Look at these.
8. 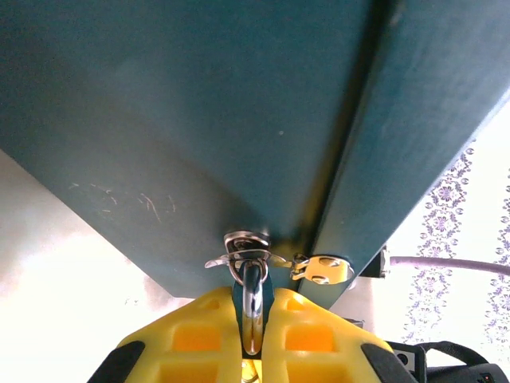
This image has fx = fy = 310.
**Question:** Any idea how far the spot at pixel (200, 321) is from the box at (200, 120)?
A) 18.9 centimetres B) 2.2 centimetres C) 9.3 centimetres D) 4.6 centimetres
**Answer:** D)

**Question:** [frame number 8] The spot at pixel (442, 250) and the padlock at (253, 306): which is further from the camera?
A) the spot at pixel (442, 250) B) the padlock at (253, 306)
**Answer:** A)

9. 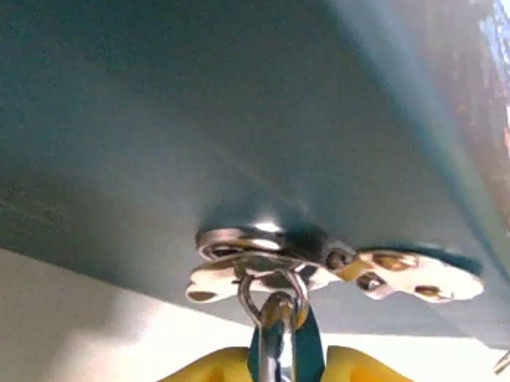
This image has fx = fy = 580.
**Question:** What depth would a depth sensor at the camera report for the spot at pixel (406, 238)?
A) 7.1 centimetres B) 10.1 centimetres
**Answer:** A)

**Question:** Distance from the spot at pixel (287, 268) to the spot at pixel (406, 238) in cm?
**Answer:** 1.7 centimetres.

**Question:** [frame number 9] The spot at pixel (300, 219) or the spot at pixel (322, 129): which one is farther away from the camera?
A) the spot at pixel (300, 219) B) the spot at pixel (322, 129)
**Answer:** A)

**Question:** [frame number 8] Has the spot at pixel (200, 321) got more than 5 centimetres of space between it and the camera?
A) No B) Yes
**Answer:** B)

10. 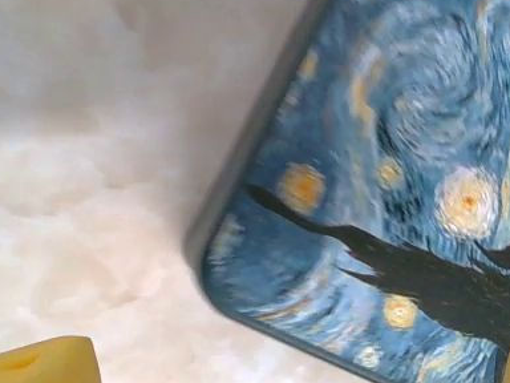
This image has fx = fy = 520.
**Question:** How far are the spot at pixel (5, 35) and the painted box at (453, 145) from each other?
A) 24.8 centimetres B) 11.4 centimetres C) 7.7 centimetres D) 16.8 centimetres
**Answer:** D)

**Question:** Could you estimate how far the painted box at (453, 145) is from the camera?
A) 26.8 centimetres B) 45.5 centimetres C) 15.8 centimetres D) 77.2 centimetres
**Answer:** C)

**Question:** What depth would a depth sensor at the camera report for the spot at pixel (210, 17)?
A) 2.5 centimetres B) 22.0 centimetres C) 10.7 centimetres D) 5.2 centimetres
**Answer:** B)

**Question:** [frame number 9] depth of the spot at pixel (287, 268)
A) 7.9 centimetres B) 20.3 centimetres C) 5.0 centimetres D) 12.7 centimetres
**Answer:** A)

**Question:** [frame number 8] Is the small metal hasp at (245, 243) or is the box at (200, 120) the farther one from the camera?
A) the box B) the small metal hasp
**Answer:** B)

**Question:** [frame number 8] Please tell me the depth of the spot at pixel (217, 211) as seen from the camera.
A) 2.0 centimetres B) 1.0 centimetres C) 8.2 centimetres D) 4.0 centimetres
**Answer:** C)

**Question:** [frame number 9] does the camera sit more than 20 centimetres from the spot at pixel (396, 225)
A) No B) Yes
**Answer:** A)

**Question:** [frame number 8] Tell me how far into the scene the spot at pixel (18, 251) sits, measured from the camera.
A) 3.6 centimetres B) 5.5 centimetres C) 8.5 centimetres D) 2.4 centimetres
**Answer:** C)

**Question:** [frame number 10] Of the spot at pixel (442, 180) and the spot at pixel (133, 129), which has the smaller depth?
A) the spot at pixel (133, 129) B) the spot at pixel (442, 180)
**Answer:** B)

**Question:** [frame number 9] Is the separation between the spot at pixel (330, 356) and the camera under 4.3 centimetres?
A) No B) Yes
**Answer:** A)

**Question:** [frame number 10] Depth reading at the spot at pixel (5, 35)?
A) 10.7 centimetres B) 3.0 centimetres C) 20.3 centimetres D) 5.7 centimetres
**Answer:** C)

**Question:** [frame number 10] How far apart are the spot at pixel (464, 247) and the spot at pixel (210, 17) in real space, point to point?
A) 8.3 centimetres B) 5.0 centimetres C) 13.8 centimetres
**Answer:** C)

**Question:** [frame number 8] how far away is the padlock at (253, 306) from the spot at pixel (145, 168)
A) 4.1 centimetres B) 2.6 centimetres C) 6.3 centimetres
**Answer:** A)

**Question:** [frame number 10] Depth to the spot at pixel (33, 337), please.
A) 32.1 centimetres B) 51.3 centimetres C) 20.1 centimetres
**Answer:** C)

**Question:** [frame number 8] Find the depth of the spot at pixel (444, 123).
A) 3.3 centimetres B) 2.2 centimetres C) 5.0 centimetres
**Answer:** C)

